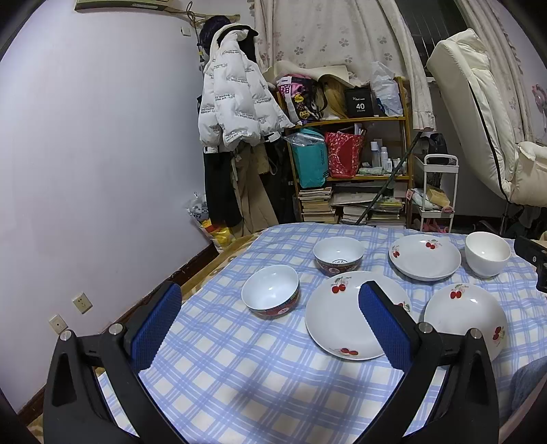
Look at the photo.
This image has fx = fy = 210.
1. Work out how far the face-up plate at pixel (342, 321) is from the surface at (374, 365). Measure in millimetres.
107
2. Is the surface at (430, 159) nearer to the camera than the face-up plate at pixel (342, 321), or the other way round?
face-up plate at pixel (342, 321)
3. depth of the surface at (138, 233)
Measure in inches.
39.4
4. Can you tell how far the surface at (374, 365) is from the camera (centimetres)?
22.9
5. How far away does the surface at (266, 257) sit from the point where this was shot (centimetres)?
55.3
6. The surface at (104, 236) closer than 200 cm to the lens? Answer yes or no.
Yes.
